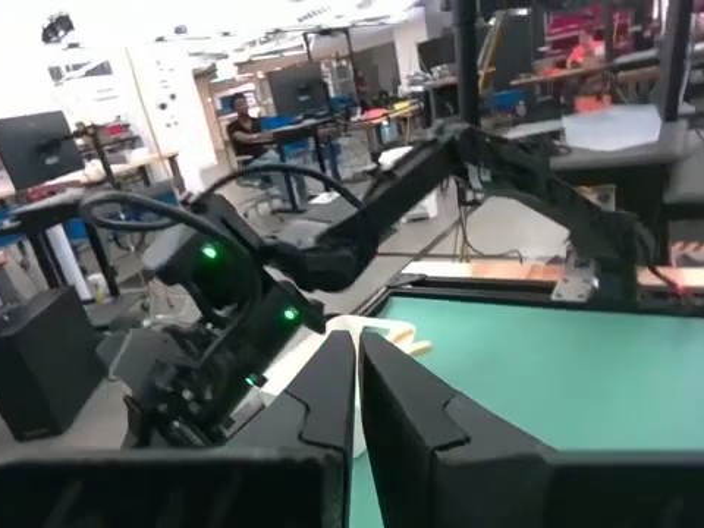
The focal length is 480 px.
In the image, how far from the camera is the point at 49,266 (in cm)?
305.9

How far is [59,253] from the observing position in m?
3.35

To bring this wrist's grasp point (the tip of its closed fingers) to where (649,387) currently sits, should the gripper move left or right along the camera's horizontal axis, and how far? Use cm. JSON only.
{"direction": "right", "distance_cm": 34.2}

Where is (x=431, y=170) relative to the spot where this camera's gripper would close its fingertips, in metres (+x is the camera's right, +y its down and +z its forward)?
(0.075, -0.109, 0.355)

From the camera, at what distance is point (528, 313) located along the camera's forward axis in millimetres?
778

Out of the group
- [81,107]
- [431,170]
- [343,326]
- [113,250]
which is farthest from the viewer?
[81,107]

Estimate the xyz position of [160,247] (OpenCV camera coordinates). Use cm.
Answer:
(-14.4, -1.3, 34.4)

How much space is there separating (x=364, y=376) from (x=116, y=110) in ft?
18.23

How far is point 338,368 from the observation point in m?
0.08

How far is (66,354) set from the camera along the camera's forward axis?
235.9cm

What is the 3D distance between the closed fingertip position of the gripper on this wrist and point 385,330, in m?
0.56

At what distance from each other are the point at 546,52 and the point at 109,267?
4480 mm

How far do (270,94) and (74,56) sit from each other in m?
2.03

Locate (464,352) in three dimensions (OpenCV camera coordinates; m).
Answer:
(0.162, 0.130, 0.711)

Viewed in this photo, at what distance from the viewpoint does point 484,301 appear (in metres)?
0.84

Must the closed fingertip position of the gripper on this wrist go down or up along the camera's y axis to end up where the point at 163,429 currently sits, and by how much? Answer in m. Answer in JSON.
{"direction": "down", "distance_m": 0.103}

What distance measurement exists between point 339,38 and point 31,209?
3829mm

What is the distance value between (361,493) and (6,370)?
2.25 metres

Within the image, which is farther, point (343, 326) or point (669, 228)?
point (669, 228)

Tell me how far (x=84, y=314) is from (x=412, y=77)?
432.5cm

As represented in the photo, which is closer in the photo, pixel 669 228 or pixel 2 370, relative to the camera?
pixel 669 228

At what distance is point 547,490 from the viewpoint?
0.123ft

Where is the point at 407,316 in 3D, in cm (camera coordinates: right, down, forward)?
(9.4, 9.2, 84.9)

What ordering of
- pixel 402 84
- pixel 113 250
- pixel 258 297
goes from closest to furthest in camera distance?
pixel 258 297 → pixel 113 250 → pixel 402 84

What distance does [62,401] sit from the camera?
2237mm

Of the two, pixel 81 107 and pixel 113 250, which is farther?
pixel 81 107

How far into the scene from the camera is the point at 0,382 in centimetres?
207.1
